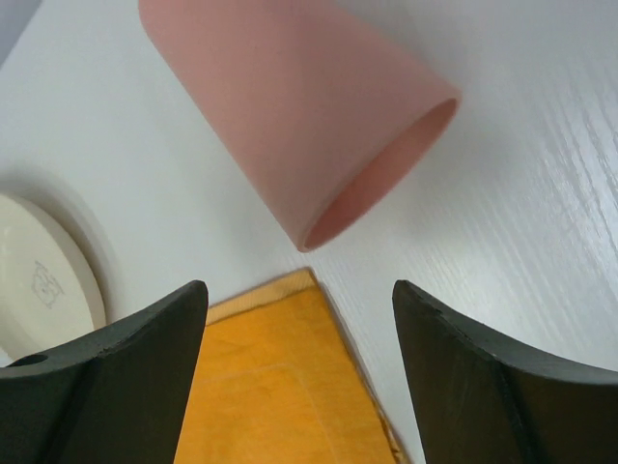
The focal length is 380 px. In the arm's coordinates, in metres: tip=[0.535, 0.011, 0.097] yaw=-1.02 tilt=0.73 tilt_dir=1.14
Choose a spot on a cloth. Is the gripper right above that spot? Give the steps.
Cloth: at (280, 393)
Going straight down, the gripper lands at: (358, 239)
Gap right in the image ≈ -0.053 m
Gap up in the image ≈ -0.125 m
Image right, in the arm's axes = (cos(yaw), sin(yaw)) = (cos(-1.02), sin(-1.02)) = (0.523, -0.852)
Image up, in the arm's axes = (-sin(yaw), cos(yaw)) = (0.852, 0.523)
Move = gap right * image right + gap up * image up = -0.053 * (0.523, -0.852) + (-0.125) * (0.852, 0.523) = (-0.134, -0.020) m
Goal = tip + move = (0.535, 0.011) + (-0.134, -0.020) = (0.401, -0.009) m
Length of the move = sqrt((-0.134)^2 + (-0.020)^2) = 0.135 m
Lined up (within 0.02 m)? 0.135 >= 0.02, so no
